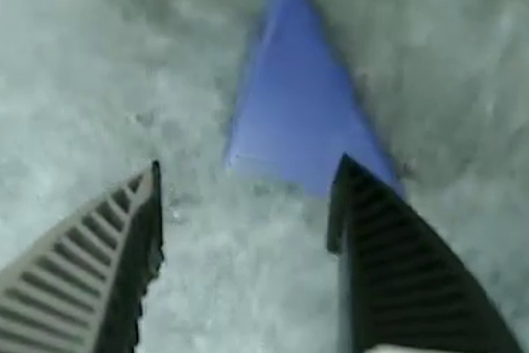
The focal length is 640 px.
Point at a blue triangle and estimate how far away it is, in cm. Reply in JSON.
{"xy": [300, 118], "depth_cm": 15.6}
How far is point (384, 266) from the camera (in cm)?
9.6
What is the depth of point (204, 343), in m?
0.179
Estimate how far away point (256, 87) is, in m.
0.154
